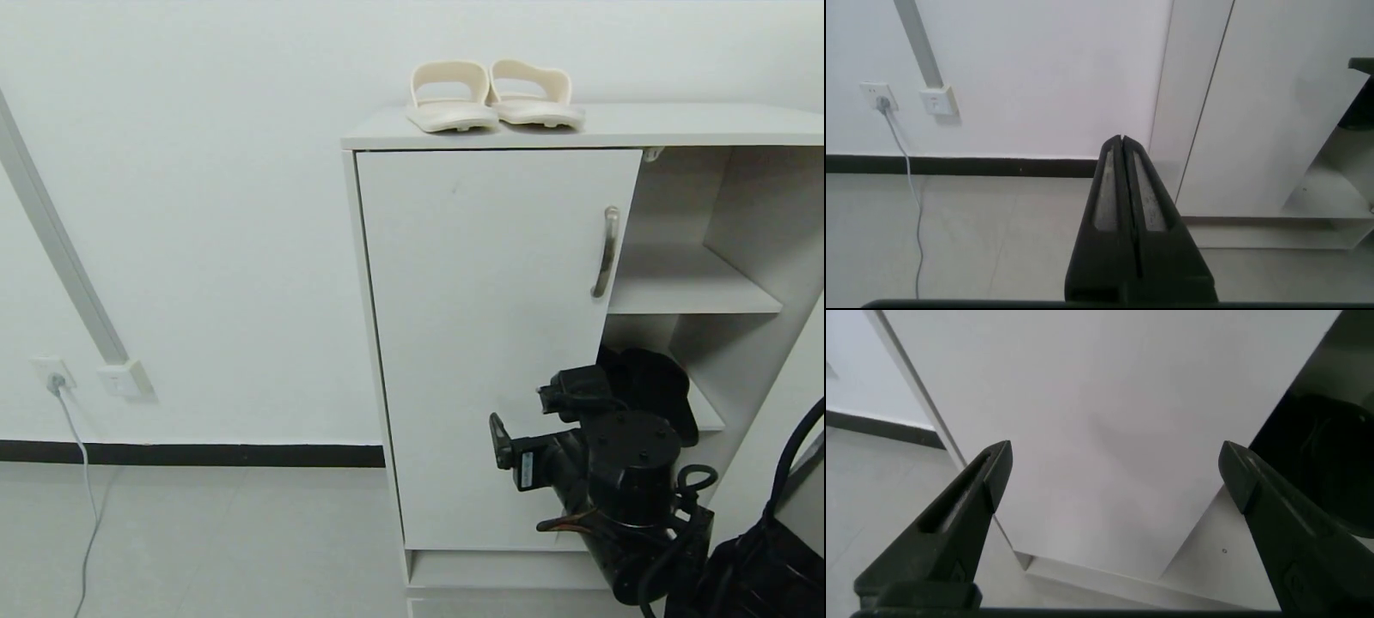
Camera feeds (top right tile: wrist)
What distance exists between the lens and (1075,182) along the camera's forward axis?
2.403 ft

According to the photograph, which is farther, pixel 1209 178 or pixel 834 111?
pixel 834 111

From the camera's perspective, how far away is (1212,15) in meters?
0.34

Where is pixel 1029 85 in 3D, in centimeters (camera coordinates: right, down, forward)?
(-14.9, -15.7, 59.9)

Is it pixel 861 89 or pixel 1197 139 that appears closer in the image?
pixel 1197 139

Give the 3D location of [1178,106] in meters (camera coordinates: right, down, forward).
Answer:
(0.135, -0.088, 0.471)

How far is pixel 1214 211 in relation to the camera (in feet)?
1.80

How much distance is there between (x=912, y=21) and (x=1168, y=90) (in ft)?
1.63

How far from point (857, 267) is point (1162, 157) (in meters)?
0.66

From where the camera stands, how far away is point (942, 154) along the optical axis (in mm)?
687

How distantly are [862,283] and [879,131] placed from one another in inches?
13.03

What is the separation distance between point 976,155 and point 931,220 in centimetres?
17.8

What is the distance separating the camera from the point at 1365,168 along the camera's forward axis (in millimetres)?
572

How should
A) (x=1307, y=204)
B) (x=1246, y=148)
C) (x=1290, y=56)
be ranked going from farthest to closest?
(x=1307, y=204) > (x=1246, y=148) > (x=1290, y=56)

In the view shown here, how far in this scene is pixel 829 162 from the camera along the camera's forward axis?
0.68m

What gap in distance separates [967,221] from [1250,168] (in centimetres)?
60.1

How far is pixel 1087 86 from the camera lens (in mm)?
604

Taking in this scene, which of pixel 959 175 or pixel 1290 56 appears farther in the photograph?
pixel 959 175

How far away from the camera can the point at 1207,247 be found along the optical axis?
63.2cm

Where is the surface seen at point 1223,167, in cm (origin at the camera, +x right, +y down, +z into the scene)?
(21.2, 1.5, 46.9)

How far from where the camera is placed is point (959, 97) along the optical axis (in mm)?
607

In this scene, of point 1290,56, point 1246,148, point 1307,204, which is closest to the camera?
point 1290,56

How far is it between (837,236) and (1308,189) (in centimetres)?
104.6
